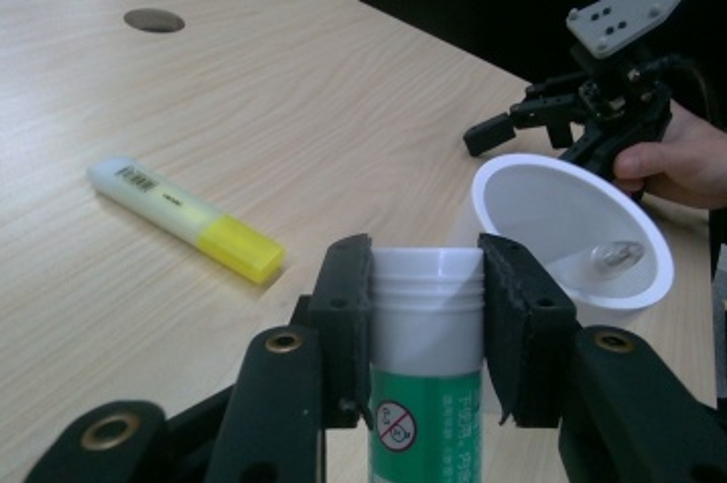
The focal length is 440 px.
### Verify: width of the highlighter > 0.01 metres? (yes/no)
Yes.

